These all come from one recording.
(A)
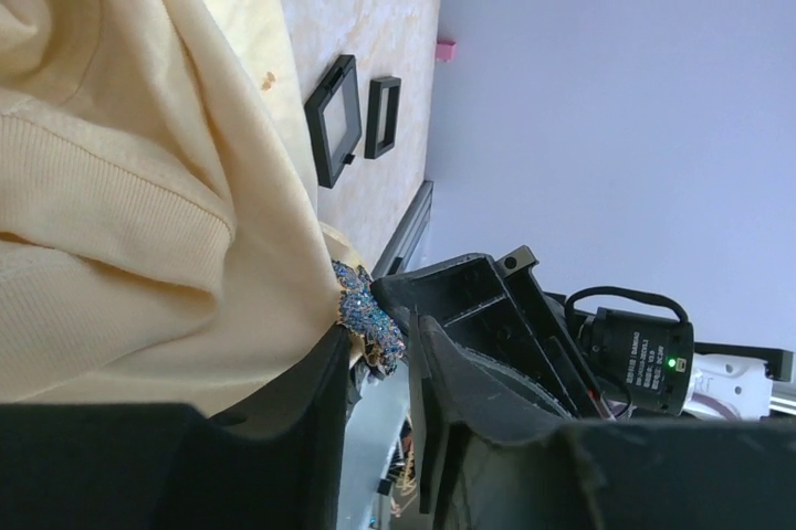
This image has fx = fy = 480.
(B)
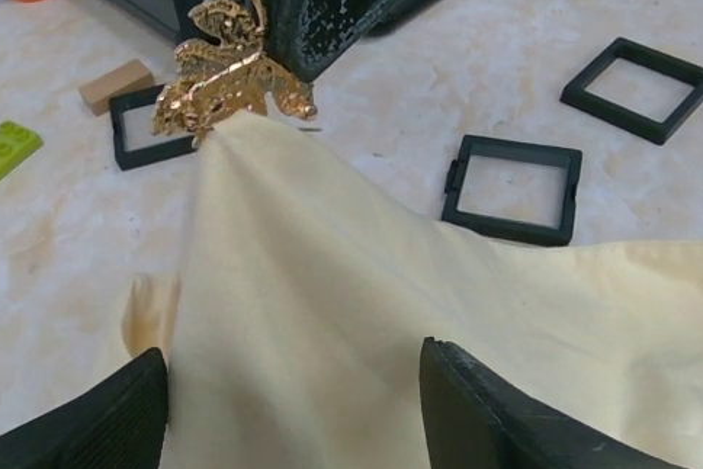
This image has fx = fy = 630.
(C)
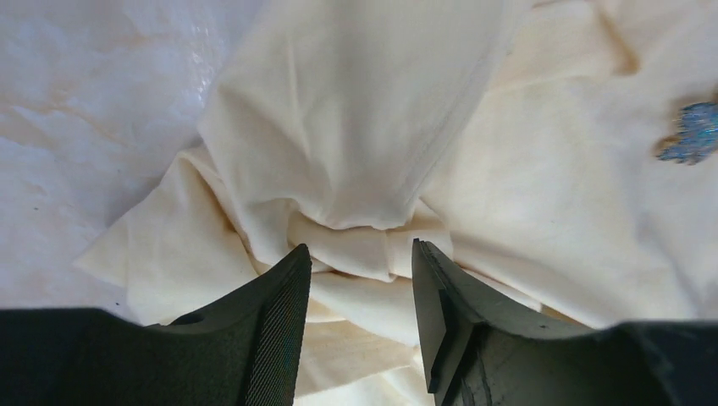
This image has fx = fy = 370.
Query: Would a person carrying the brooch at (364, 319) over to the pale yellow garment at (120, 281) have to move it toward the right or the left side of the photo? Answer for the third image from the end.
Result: left
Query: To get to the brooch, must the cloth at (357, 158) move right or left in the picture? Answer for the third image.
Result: right
